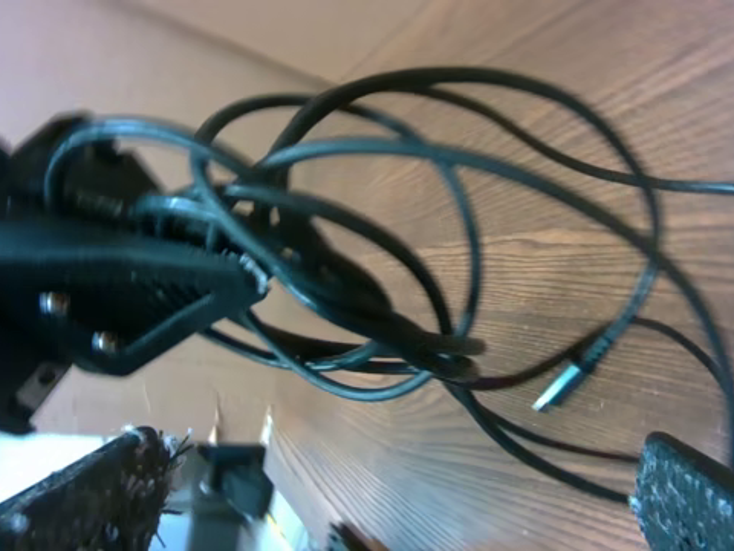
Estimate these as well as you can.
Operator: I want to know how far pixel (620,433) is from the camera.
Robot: 0.320 metres.
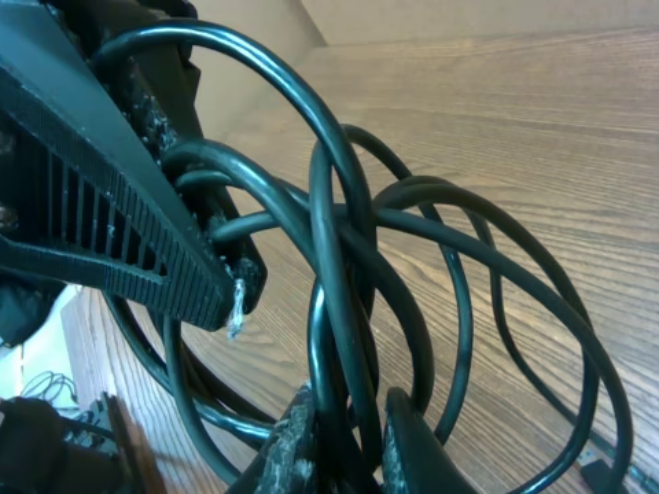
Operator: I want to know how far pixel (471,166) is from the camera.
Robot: 0.505 metres.
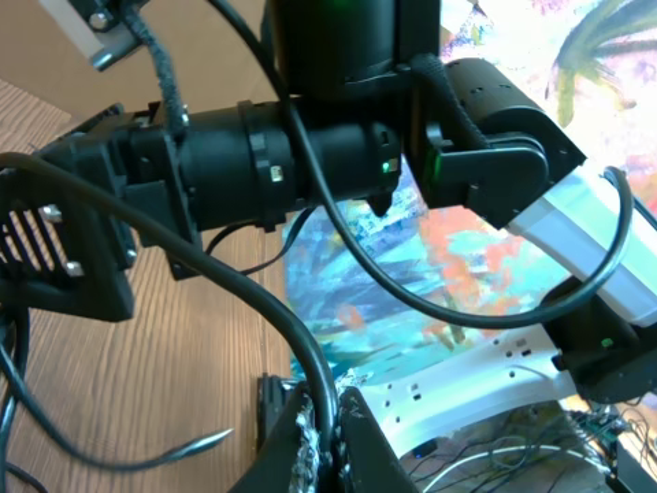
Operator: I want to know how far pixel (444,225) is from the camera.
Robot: 1.033 metres.
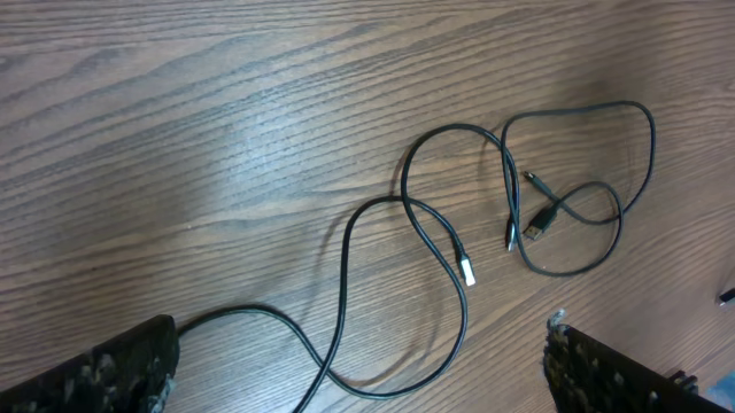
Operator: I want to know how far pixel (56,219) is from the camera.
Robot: 0.233 metres.
